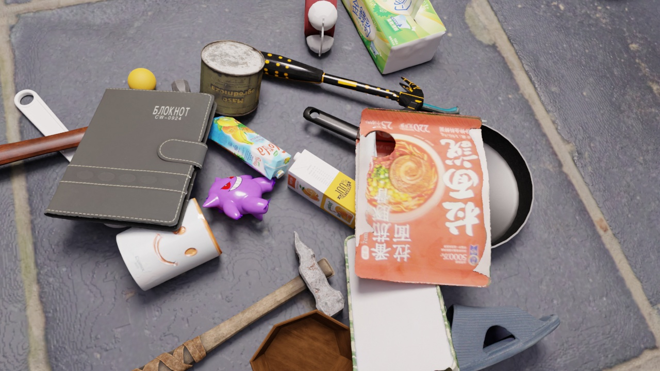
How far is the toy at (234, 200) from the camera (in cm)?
65.1
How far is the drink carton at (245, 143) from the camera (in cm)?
67.5
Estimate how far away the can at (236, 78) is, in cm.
69.5
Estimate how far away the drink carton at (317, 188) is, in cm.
66.8
